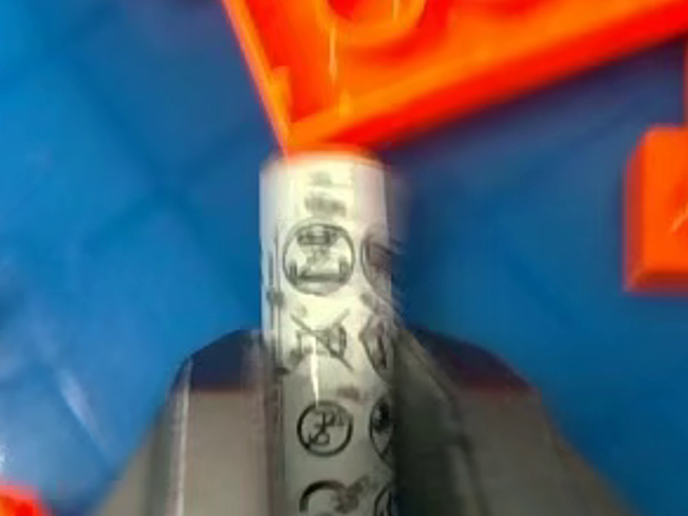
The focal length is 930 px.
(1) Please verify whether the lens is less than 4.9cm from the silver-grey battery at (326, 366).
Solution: no
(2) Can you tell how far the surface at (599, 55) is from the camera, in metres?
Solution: 0.115m
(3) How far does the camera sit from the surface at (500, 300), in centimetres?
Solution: 11.1cm
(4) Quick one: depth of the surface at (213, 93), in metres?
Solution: 0.119m
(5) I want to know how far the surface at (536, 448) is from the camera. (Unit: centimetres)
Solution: 7.6cm
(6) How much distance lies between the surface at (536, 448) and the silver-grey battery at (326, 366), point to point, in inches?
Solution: 0.9in
